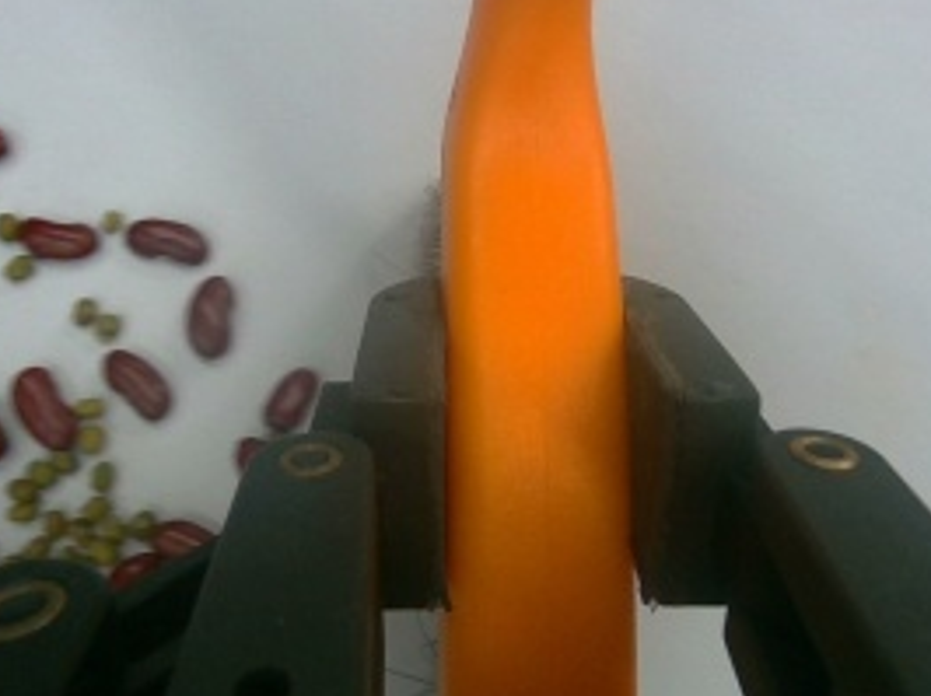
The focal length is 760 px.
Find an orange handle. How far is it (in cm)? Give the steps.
Location: (540, 620)
Edge pixels: (449, 349), (621, 349)
Apparent size = 621 - 449 = 172 px
Real size ~ 2.0 cm
Distance = focal length * real size / apparent size = 760 * 2.0 / 172 = 8.8 cm
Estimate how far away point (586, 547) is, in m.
0.083
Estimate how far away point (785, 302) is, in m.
0.177
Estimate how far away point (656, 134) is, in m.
0.181
